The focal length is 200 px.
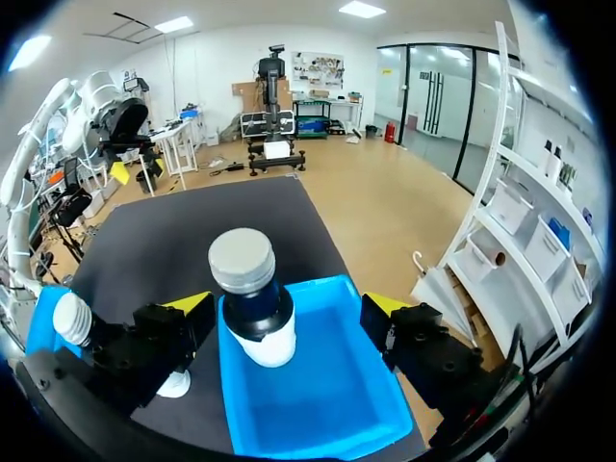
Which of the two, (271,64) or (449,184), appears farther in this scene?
(449,184)

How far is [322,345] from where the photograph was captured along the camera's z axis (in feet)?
0.799

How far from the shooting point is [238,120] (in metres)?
3.454

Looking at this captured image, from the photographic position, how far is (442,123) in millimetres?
2398

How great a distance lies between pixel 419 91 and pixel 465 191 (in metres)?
1.962

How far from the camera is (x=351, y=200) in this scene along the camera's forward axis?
1951mm

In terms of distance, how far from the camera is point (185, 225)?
45.1cm

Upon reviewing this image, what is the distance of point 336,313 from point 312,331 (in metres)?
0.044

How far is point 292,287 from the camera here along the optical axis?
251 millimetres

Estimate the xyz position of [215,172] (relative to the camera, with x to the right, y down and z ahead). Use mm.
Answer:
(-1077, -692, 2475)

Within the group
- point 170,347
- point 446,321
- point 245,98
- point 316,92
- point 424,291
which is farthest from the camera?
point 316,92

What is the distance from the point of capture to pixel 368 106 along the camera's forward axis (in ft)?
12.695

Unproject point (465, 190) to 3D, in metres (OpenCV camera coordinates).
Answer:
(2.519, -0.526, 2.242)

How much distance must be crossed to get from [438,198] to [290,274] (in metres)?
2.413

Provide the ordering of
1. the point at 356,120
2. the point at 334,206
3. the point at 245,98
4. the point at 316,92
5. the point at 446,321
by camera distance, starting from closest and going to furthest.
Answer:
the point at 446,321
the point at 334,206
the point at 245,98
the point at 316,92
the point at 356,120

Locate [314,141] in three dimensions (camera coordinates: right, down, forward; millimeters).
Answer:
(311, -1512, 3433)

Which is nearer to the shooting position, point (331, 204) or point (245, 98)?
point (331, 204)

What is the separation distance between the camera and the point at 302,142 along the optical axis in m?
3.334

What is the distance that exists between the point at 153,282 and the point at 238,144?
3514 millimetres

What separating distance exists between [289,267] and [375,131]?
4204 mm

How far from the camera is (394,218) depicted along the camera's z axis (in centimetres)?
173.4

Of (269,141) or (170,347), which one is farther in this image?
(269,141)

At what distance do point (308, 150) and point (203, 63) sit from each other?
275.7cm
